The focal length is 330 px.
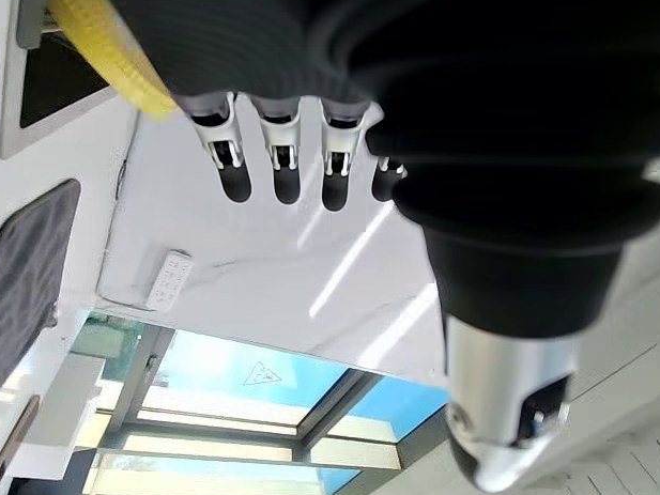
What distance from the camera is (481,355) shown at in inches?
2.36

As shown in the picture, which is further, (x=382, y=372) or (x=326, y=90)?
(x=382, y=372)

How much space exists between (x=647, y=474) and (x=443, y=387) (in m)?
1.352

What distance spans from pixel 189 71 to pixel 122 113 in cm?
69.0

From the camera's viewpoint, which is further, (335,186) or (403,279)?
(403,279)

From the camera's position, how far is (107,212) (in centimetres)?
78.1

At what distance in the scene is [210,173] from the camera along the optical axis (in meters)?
0.831

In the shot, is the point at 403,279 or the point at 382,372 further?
the point at 382,372

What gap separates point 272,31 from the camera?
0.061m

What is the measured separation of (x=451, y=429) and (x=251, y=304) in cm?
104.1

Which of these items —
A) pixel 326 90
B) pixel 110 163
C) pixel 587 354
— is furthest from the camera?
pixel 587 354

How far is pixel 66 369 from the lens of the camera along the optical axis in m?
0.951

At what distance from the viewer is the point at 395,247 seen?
100.4 centimetres

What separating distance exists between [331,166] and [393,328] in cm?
109.6

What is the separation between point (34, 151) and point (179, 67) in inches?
15.98

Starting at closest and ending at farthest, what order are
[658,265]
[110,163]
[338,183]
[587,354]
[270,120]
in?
1. [270,120]
2. [338,183]
3. [110,163]
4. [658,265]
5. [587,354]

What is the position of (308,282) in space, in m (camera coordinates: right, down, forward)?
(-0.069, 0.110, 1.042)

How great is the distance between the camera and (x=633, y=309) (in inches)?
50.89

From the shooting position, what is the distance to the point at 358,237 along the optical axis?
0.974 m

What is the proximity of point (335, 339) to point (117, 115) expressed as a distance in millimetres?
893

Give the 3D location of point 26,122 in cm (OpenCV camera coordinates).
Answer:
(-28.5, -11.7, 32.5)

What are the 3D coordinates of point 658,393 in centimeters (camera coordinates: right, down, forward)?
(145.5, 64.9, 139.7)

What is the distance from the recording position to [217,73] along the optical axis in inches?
2.97
